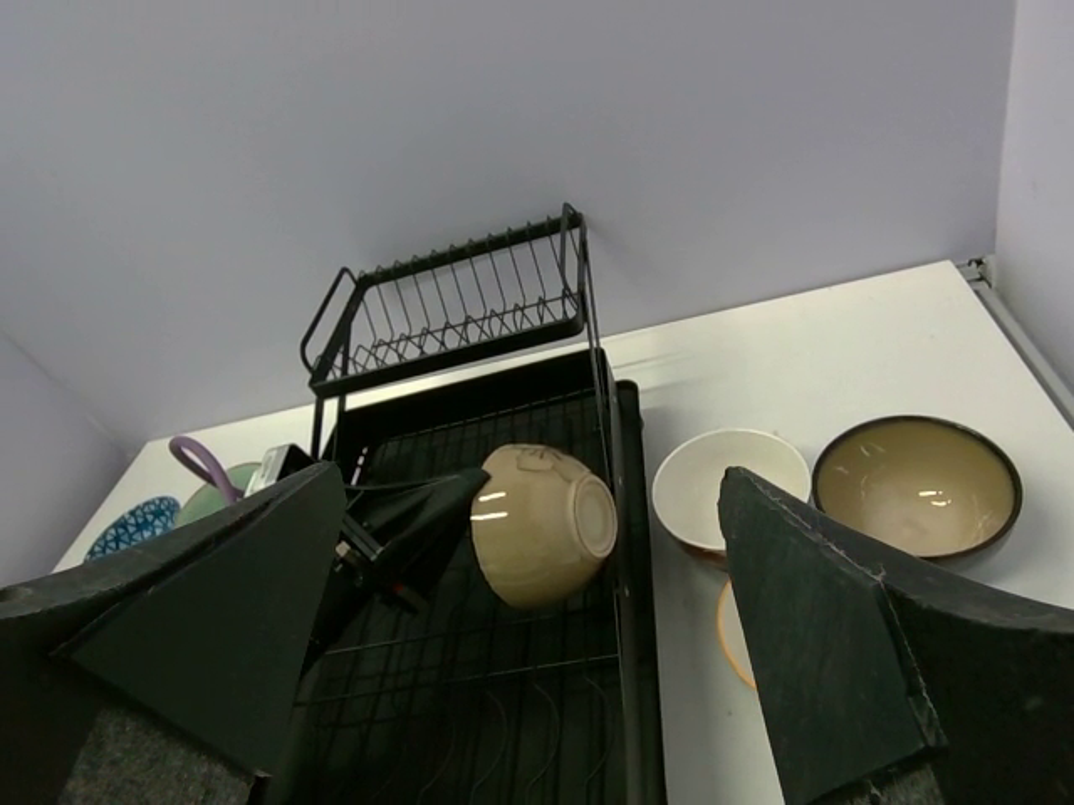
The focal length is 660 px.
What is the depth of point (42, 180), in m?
0.71
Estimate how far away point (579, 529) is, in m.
0.42
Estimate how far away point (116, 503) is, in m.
0.89
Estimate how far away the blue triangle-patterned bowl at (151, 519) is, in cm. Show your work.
True span: about 9.5 cm
Edge pixels: (97, 539), (179, 508)
Span in pixels = sqrt((179 - 97)^2 + (539 - 508)^2) = 88 px
Depth = focal length * true span / span in pixels = 660 * 9.5 / 88 = 71.2 cm
